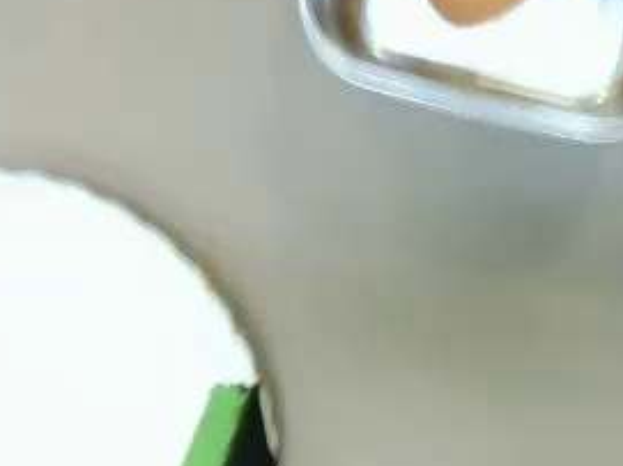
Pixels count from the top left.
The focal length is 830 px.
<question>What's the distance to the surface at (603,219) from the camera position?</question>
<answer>30.3 cm</answer>
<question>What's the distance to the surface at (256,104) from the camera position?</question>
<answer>32.1 cm</answer>
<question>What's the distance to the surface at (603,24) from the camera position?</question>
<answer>29.2 cm</answer>
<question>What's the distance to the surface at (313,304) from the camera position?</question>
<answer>32.8 cm</answer>
